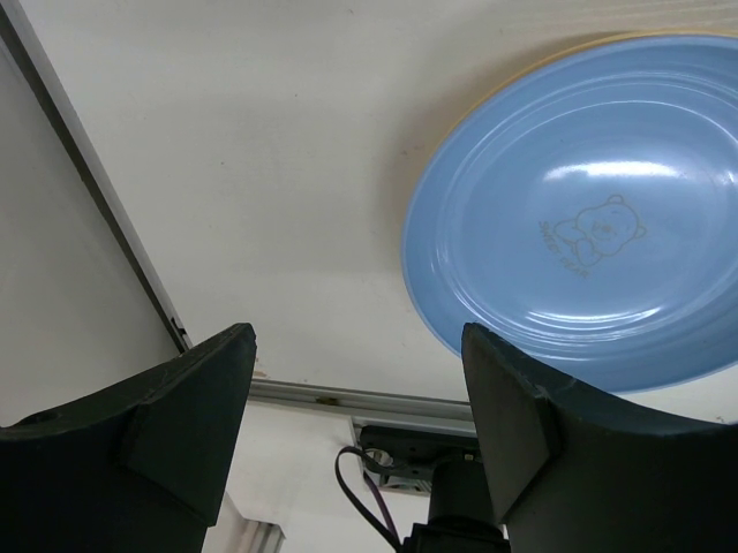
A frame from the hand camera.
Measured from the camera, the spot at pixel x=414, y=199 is 8.4 inches away.
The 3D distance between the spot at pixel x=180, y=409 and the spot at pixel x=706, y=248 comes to 9.8 inches.
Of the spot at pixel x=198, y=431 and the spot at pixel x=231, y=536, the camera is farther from the spot at pixel x=231, y=536.
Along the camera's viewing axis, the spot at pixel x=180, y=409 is 3.7 inches out.
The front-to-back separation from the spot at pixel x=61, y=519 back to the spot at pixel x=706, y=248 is 6.4 inches.
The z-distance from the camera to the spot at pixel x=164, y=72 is 9.5 inches.
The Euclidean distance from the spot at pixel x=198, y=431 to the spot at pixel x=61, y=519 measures 1.7 inches.
